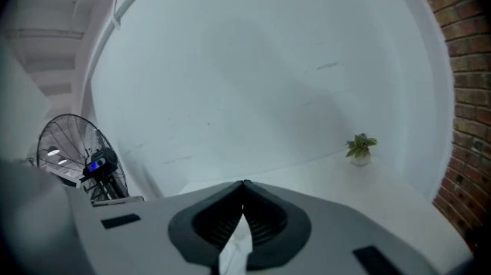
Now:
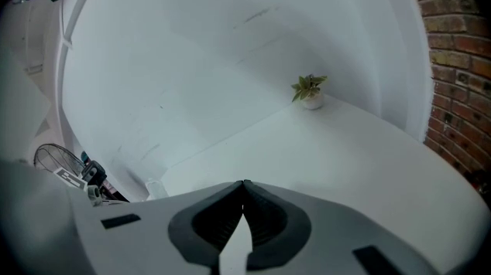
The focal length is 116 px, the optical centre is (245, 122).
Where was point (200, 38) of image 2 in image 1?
[271, 72]
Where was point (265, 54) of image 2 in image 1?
[326, 104]
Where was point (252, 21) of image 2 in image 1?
[322, 71]
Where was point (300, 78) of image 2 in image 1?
[356, 136]
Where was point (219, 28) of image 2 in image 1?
[291, 69]
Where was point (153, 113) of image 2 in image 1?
[197, 126]
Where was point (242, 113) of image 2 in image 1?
[290, 152]
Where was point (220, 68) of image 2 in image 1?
[283, 106]
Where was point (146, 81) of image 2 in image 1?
[200, 94]
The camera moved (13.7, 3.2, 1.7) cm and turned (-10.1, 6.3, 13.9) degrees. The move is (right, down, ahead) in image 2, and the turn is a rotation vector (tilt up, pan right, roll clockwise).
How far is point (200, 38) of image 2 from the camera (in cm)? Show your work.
In image 1: (271, 72)
Lens distortion: too large to triangulate
Depth ≈ 30.4 cm
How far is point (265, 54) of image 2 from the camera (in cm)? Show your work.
In image 1: (326, 104)
Lens distortion: too large to triangulate
Depth ≈ 32.1 cm
